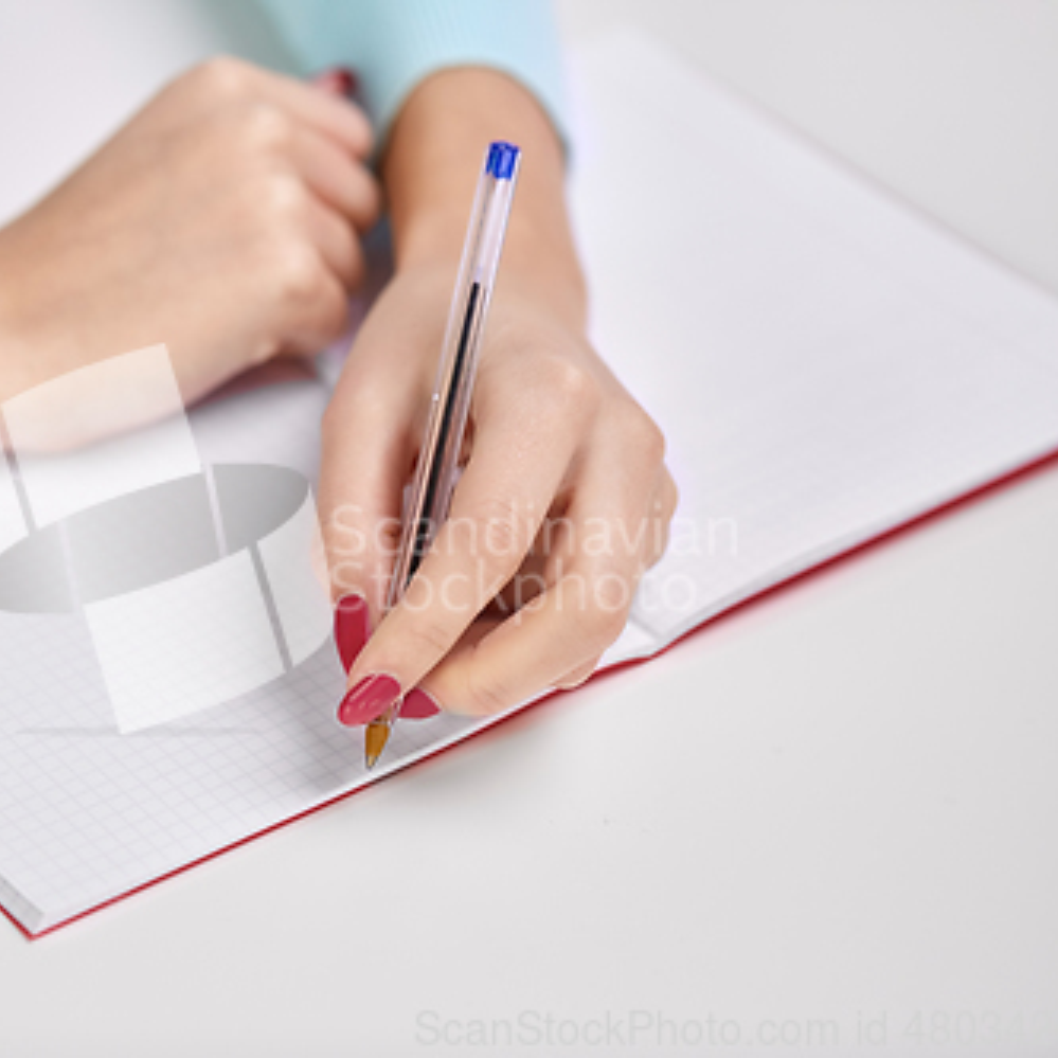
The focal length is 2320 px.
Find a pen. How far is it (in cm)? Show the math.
Location: (449, 395)
Edge pixels: (366, 764), (506, 147)
Apparent span = √((506 − 366)² + (764 − 147)²) = 633 px
Actual span ≈ 13.2 cm
Distance = focal length × actual span ÷ apparent span = 2320 × 13.2 ÷ 633 = 48.4 cm
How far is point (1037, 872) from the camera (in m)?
0.473
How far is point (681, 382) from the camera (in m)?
0.595
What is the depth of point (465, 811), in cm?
48.6
